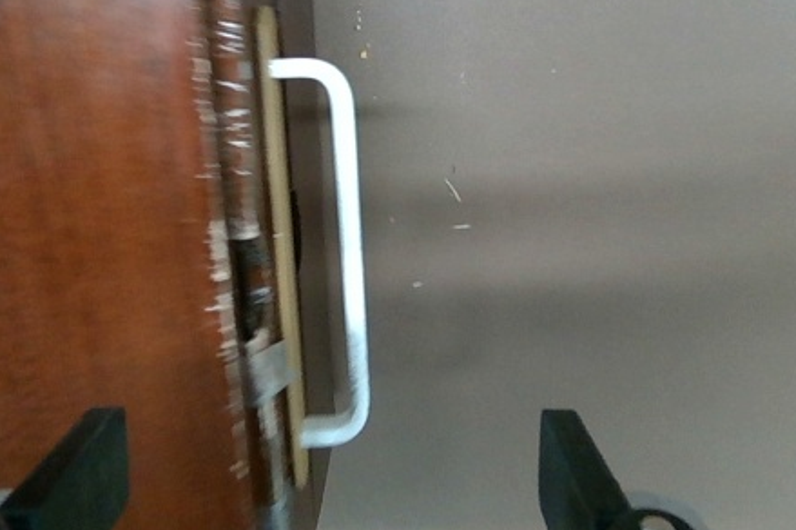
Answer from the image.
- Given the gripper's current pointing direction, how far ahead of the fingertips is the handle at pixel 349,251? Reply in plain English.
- Measured along the approach axis, the fingertips are short of the handle at pixel 349,251 by 12.9 cm.
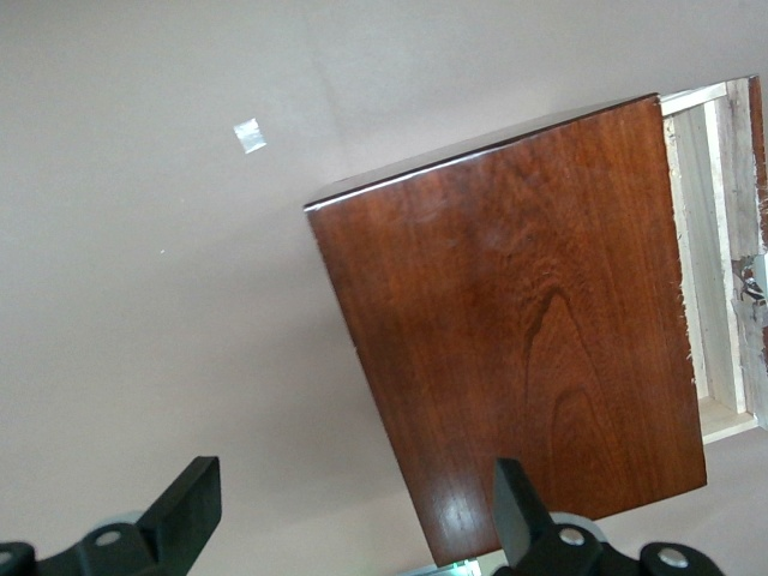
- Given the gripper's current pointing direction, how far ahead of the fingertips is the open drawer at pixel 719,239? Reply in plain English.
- Measured along the approach axis, the fingertips are short of the open drawer at pixel 719,239 by 24.3 cm.
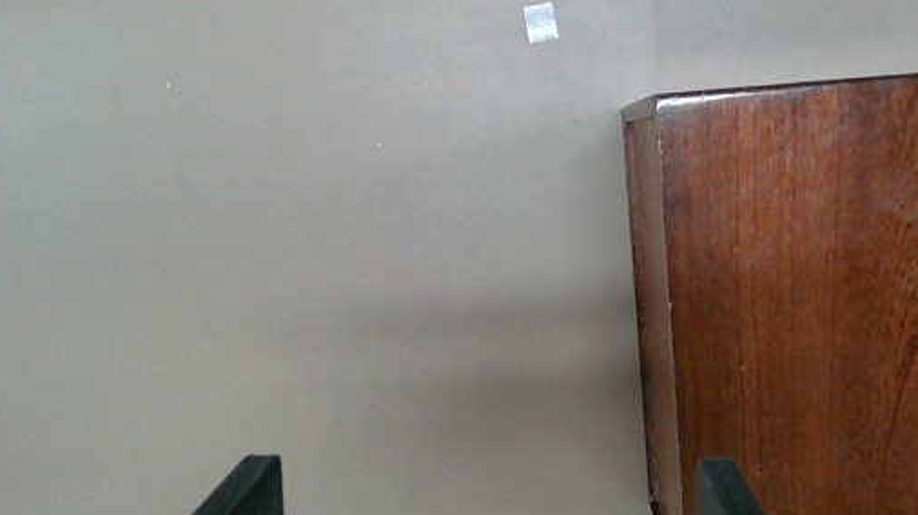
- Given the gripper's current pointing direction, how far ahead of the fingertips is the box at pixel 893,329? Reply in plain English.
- Measured along the approach axis, the fingertips are short of the box at pixel 893,329 by 21.2 cm.
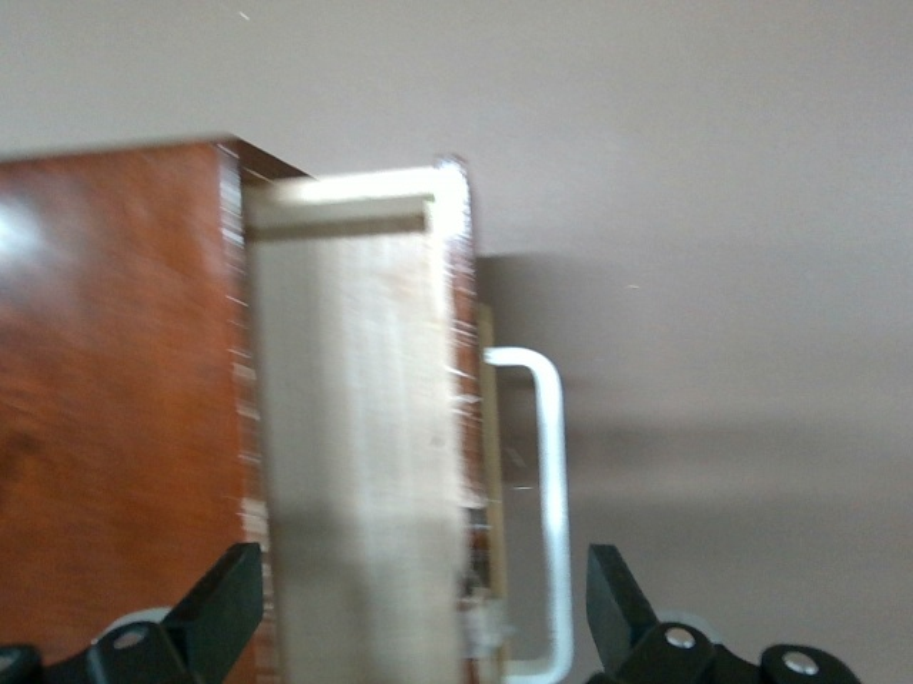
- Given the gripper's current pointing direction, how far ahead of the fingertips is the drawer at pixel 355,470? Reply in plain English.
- Measured along the approach axis, the fingertips are short of the drawer at pixel 355,470 by 9.5 cm.
